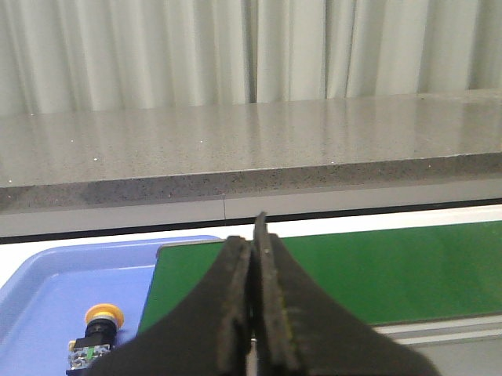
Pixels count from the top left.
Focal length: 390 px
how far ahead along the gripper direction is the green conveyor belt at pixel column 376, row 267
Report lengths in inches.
9.0 in
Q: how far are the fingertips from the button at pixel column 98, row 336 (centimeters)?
31.5 cm
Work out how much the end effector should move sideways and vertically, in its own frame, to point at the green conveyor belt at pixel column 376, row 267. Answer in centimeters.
12.8 cm to the right, then 15.2 cm down
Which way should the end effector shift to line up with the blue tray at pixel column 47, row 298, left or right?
Left
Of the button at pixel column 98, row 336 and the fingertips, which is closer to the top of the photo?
The fingertips
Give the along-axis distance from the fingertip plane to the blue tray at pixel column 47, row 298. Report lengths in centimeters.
29.4 cm
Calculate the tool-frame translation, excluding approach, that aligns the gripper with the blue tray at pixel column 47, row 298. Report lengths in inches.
9.5 in to the left, then 9.3 in down
